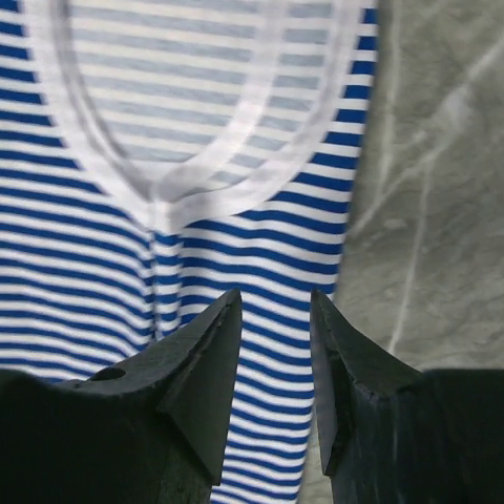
lateral correction for the fabric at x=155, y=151 - left
fingertips to the fabric along approach axis - 8.0 centimetres
